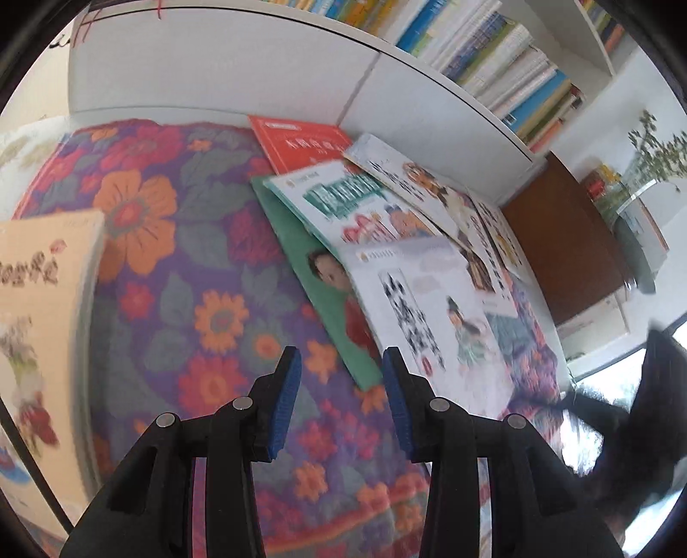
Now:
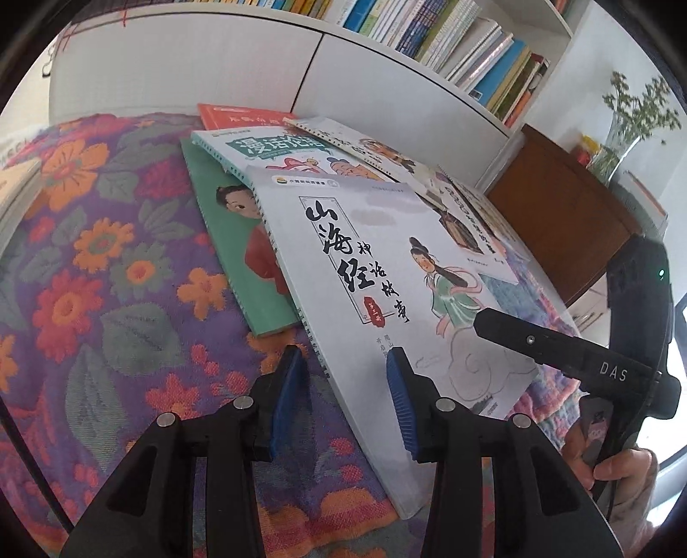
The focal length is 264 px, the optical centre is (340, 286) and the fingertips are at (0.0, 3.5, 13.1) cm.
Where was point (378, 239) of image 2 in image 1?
[429, 305]
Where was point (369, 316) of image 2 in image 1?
[424, 370]
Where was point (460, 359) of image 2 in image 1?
[470, 390]
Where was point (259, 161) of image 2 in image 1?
[337, 223]
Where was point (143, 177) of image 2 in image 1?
[229, 233]
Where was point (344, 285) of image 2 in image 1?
[411, 351]
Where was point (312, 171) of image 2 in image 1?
[379, 231]
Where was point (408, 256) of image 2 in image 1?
[446, 316]
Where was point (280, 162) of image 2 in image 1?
[353, 223]
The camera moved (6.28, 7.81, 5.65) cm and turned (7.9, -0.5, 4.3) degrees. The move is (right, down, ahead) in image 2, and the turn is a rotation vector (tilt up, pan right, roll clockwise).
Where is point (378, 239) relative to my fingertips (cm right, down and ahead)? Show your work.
Match in image 1: (429, 305)
Lens distortion: small
With the camera's turn undone = (429, 305) rotated by (-7.9, 0.5, -4.3) degrees = (436, 335)
Shift in y = 335 - 239 = 96 px
Pixels from centre = 335 - 286 = 49 px
Depth = (focal length * move down - pixels from centre * move ahead) / shift = (264 * 7.81 - 49 * 5.65) / 96 = (2061.84 - 276.85) / 96 = 1784.99 / 96 = 18.6 cm
Right of the camera = (x - centre x) * depth / focal length = (378 - 340) * 18.6 / 264 = 2.7 cm
Down from the camera = (y - centre y) * depth / focal length = (239 - 286) * 18.6 / 264 = -3.3 cm
From the fingertips = (right, down, depth) - fingertips = (2.7, -3.3, 18.6) - (0.0, 3.5, 13.1) = (2.7, -6.8, 5.5) cm
If I closed now, would that point be between the fingertips? no
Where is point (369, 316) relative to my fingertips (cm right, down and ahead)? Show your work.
Match in image 1: (424, 370)
Lens distortion: too large to triangulate
Estimated depth ~ 14.1 cm
Right of the camera = (x - centre x) * depth / focal length = (369 - 340) * 14.1 / 264 = 1.5 cm
Down from the camera = (y - centre y) * depth / focal length = (316 - 286) * 14.1 / 264 = 1.6 cm
From the fingertips = (right, down, depth) - fingertips = (1.5, 1.6, 14.1) - (0.0, 3.5, 13.1) = (1.5, -1.9, 1.0) cm
If I closed now, would that point be between the fingertips? maybe
